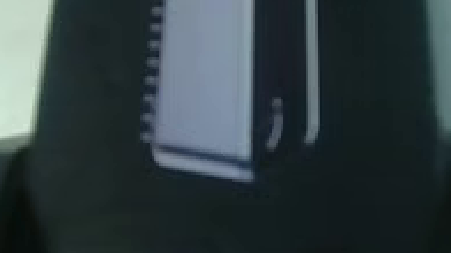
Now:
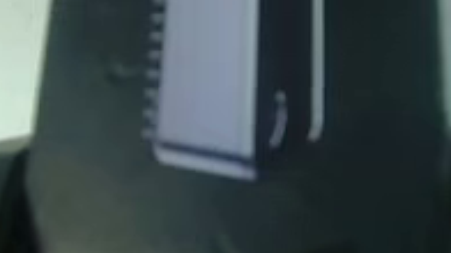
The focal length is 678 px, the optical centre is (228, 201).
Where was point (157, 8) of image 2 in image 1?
moved
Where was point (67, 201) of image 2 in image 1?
moved
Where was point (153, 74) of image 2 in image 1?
moved
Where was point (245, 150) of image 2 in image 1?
moved
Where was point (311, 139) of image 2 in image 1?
moved
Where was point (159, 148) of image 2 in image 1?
moved
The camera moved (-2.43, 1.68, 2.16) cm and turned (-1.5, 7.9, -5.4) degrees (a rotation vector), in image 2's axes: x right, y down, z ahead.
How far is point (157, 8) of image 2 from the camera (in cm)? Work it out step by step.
Match in image 1: it moved, so can't triangulate
Depth ≈ 10.1 cm
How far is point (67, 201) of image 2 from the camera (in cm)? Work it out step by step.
Match in image 1: it moved, so can't triangulate
Depth ≈ 9.3 cm
